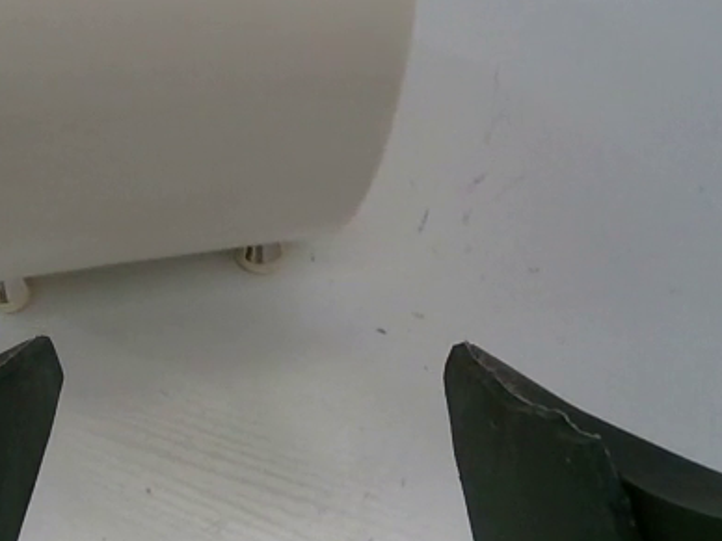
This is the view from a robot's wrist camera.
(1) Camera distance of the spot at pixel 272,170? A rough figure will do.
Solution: 0.23 metres
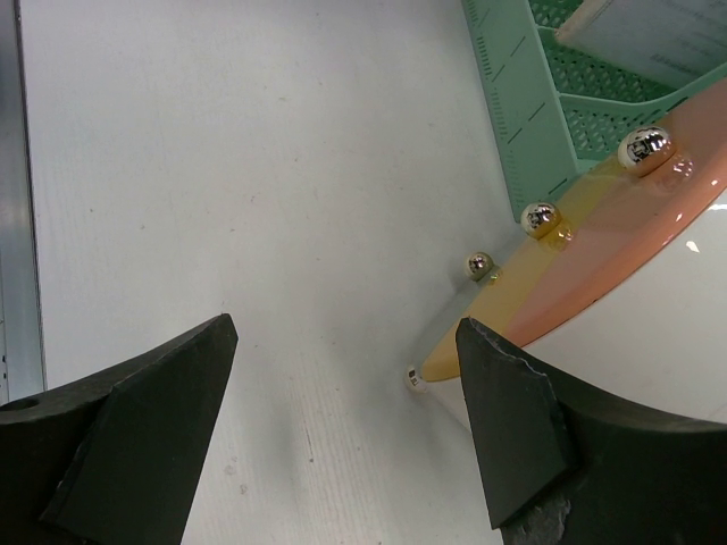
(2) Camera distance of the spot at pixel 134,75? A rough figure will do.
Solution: 0.38 metres
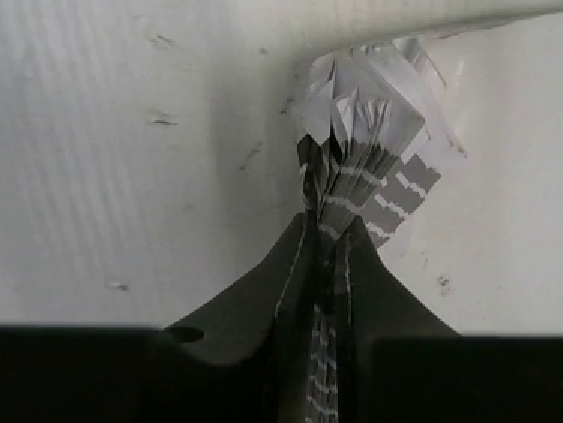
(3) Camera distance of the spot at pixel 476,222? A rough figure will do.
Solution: 0.19 metres
